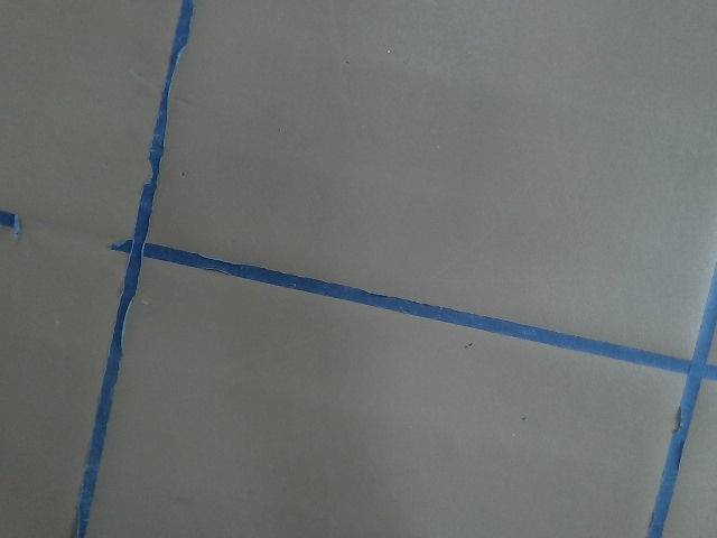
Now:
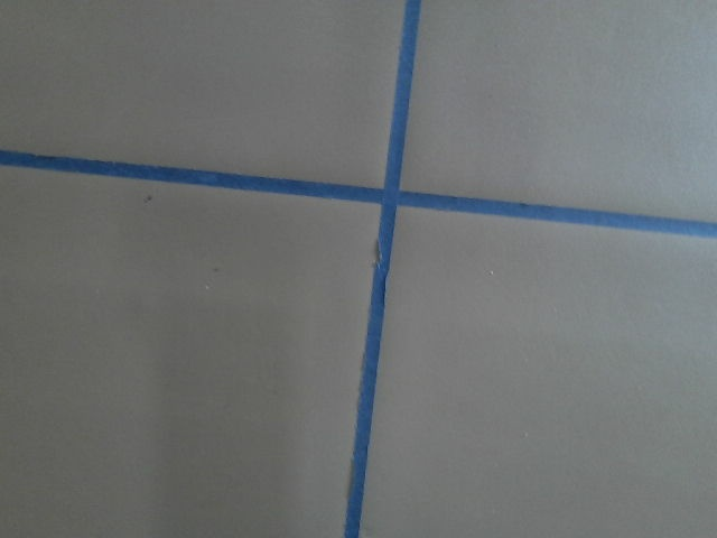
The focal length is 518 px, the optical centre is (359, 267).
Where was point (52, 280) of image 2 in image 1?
[366, 411]
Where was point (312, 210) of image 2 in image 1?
[622, 373]
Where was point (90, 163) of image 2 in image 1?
[418, 305]
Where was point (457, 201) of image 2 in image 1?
out of view
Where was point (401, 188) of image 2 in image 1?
[708, 362]
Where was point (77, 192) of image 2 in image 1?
[402, 331]
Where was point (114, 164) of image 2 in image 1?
[441, 309]
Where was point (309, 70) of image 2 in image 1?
[637, 242]
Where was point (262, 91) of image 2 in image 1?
[590, 257]
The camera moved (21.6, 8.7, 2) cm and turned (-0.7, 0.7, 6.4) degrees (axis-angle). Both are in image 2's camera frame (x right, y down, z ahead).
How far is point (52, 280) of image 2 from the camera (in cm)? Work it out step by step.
Match in image 1: (366, 411)
Lens distortion: small
Corrected for the turn = (366, 411) rotated by (0.7, -0.7, -6.4) degrees = (375, 403)
Disparity in x = 375 - 52 = 323 px
Pixels from centre = 375 - 359 = 16 px
Depth = (focal length × move right - pixels from centre × move ahead) / disparity = (518 × 21.6 - 16 × 2) / 323 = (11188.8 - 32) / 323 = 11156.8 / 323 = 34.5 cm
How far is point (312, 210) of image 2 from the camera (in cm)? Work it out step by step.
Match in image 1: (622, 373)
Lens distortion: small
Corrected for the turn = (622, 373) rotated by (0.7, -0.7, -6.4) degrees = (623, 336)
Disparity in x = 623 - 312 = 311 px
Pixels from centre = 623 - 359 = 264 px
Depth = (focal length × move right - pixels from centre × move ahead) / disparity = (518 × 21.6 - 264 × 2) / 311 = (11188.8 - 528) / 311 = 10660.8 / 311 = 34.3 cm
